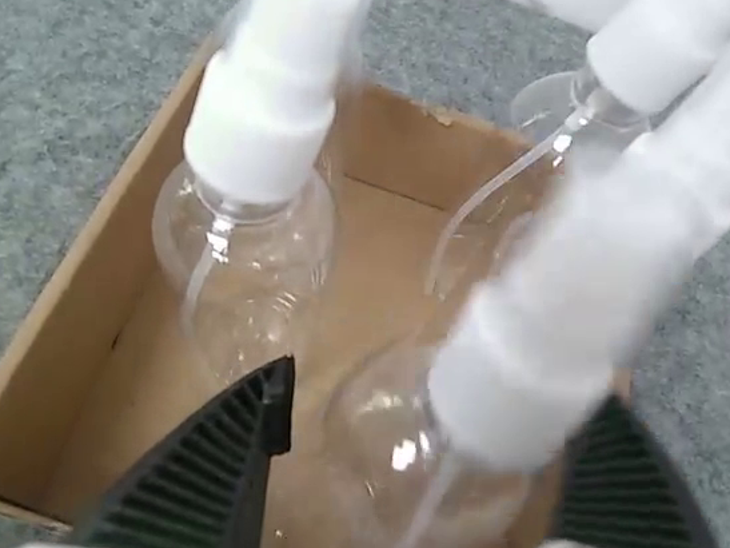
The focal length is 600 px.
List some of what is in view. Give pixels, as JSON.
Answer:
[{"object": "bottle", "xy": [553, 288]}]

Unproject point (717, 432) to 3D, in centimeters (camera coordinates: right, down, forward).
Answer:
(13.4, 6.0, 23.1)

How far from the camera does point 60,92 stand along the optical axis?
24.1 centimetres

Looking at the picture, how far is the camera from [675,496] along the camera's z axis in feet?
0.286

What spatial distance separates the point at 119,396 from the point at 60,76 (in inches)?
5.32

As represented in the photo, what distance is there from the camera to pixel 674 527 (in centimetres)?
8.2

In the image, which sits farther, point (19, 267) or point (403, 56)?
point (403, 56)

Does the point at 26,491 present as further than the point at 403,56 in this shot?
No

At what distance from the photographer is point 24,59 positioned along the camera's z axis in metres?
0.245

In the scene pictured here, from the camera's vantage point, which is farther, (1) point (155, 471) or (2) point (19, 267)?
(2) point (19, 267)

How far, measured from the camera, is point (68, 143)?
0.763 ft

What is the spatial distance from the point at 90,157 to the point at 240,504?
0.185 metres

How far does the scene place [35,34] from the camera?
0.251 m

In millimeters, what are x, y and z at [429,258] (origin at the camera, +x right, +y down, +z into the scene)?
(26, -6, 244)

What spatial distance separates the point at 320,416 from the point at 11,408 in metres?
0.093

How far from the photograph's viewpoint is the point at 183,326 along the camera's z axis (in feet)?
0.712

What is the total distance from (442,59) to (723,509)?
8.96 inches

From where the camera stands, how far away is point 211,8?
10.88 inches
